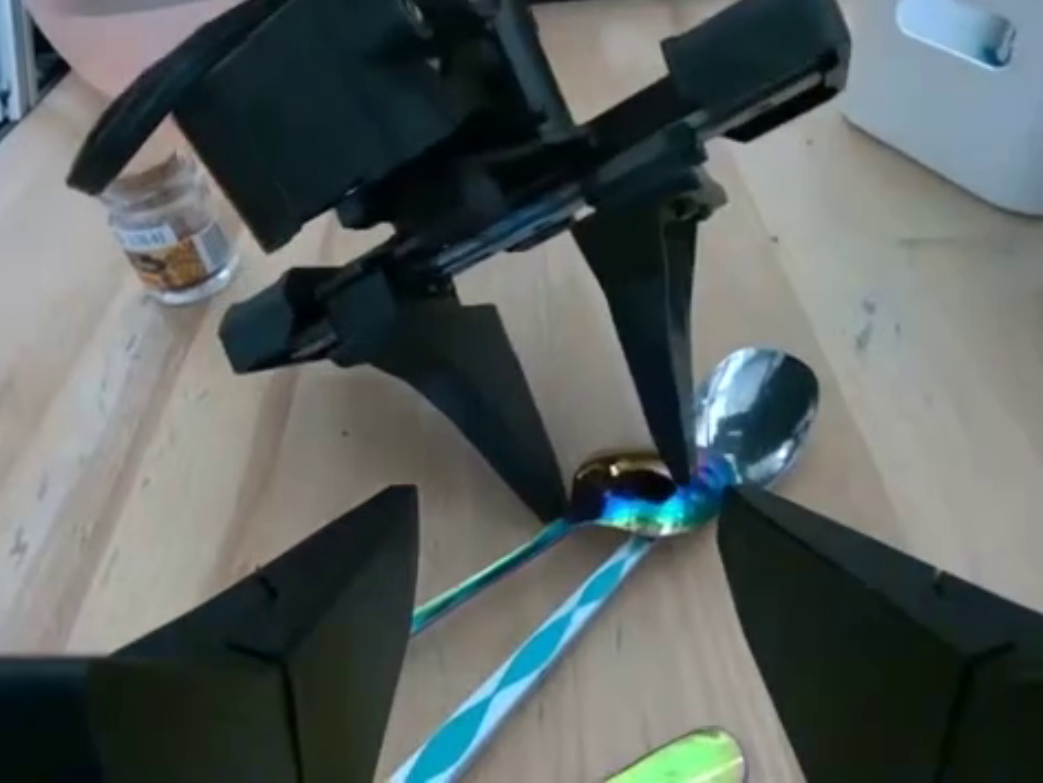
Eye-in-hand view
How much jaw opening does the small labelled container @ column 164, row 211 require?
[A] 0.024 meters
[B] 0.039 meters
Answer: B
